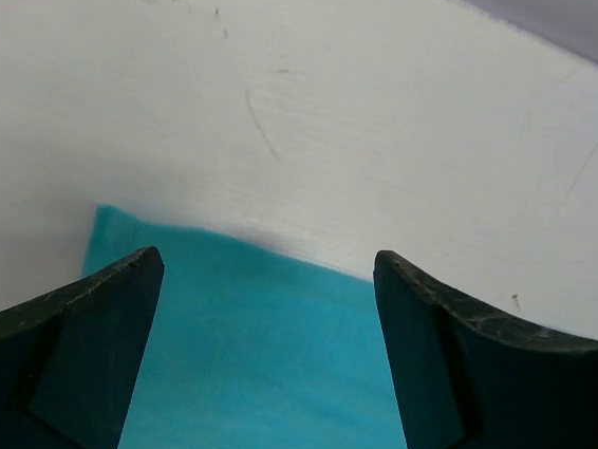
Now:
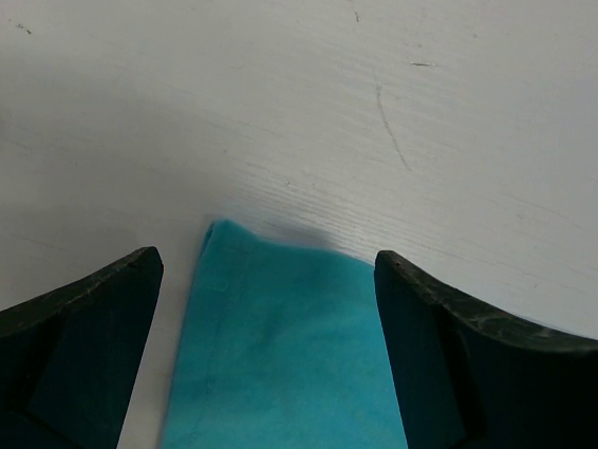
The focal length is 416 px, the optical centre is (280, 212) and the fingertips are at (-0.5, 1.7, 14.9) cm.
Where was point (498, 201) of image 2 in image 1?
[360, 184]
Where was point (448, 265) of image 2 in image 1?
[320, 242]
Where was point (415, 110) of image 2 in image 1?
[281, 109]
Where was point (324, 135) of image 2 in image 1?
[200, 132]
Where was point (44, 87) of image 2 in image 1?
out of view
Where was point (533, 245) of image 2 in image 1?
[394, 222]
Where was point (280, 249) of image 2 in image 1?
[164, 231]
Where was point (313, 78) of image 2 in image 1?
[188, 84]
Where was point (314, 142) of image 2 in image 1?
[191, 137]
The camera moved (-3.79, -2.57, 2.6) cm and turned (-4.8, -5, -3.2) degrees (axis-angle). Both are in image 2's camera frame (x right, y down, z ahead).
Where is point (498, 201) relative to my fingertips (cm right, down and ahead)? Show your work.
Same point in image 1: (360, 184)
Lens distortion: small
Without the rotation = (360, 184) rotated by (4.8, 5, 3.2) degrees = (402, 153)
Disparity in x = 402 - 498 = -96 px
Pixels from centre = 402 - 280 = 122 px
Depth = (focal length × move right - pixels from centre × move ahead) / disparity = (416 × (-3.79) - 122 × 2.6) / (-96) = (-1576.64 - 317.2) / (-96) = -1893.84 / (-96) = 19.7 cm
Right of the camera = (x - centre x) × depth / focal length = (498 - 280) × 19.7 / 416 = 10.3 cm
Down from the camera = (y - centre y) × depth / focal length = (201 - 212) × 19.7 / 416 = -0.5 cm
Offset = (right, down, depth) - fingertips = (10.3, -0.5, 19.7) - (-0.5, 1.7, 14.9) = (10.8, -2.2, 4.8) cm
Between the fingers? no
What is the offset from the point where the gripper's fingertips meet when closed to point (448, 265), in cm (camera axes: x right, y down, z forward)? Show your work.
Same point in image 1: (320, 242)
Lens distortion: small
Without the rotation = (320, 242) rotated by (4.8, 5, 3.2) degrees = (356, 210)
Disparity in x = 356 - 448 = -92 px
Pixels from centre = 356 - 280 = 76 px
Depth = (focal length × move right - pixels from centre × move ahead) / disparity = (416 × (-3.79) - 76 × 2.6) / (-92) = (-1576.64 - 197.6) / (-92) = -1774.24 / (-92) = 19.3 cm
Right of the camera = (x - centre x) × depth / focal length = (448 - 280) × 19.3 / 416 = 7.8 cm
Down from the camera = (y - centre y) × depth / focal length = (265 - 212) × 19.3 / 416 = 2.5 cm
Offset = (right, down, depth) - fingertips = (7.8, 2.5, 19.3) - (-0.5, 1.7, 14.9) = (8.3, 0.8, 4.4) cm
Between the fingers? no
